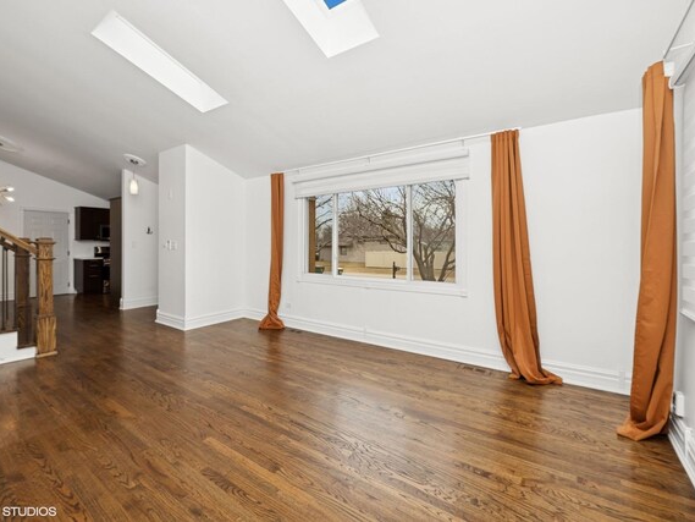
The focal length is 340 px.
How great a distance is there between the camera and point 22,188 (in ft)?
23.2

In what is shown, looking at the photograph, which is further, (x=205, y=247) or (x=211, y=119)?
(x=205, y=247)

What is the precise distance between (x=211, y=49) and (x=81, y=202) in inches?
285

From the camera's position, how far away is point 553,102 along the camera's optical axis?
8.83 ft

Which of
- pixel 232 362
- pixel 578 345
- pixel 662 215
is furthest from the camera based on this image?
pixel 232 362

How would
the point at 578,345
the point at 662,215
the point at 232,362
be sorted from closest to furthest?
the point at 662,215
the point at 578,345
the point at 232,362

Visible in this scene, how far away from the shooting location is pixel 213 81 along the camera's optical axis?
316 cm

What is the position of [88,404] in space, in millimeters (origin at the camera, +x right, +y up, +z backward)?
(-1896, -1045, -2471)

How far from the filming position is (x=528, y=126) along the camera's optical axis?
3037 mm

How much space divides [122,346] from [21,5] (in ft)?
10.6

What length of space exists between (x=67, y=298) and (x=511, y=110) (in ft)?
28.6

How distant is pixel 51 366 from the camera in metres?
3.23

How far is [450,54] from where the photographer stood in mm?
2433

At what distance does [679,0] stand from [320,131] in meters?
2.79

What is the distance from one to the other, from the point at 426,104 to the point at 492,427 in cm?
258

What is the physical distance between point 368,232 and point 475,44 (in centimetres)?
240

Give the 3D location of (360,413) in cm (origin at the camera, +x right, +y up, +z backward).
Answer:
(9, -108, -240)

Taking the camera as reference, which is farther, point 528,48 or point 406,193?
point 406,193

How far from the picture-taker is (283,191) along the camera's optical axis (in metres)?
4.88

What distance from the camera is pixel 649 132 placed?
2123mm

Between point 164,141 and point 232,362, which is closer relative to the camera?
point 232,362

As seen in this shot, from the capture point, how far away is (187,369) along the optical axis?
3.19m

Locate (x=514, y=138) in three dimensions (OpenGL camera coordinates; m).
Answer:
(1.50, 1.10, -3.04)
